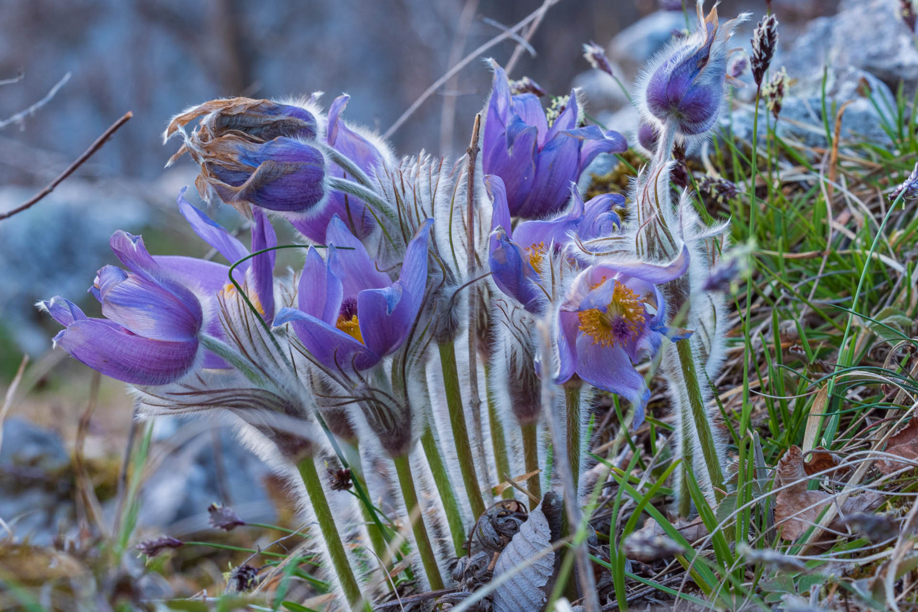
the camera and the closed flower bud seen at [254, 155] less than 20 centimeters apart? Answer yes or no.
no

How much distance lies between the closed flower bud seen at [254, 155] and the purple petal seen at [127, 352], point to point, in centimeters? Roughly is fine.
7

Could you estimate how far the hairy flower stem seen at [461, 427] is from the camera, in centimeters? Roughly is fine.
32

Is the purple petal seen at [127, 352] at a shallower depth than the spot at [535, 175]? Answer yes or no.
yes

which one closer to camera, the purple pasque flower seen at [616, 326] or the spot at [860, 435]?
purple pasque flower seen at [616, 326]

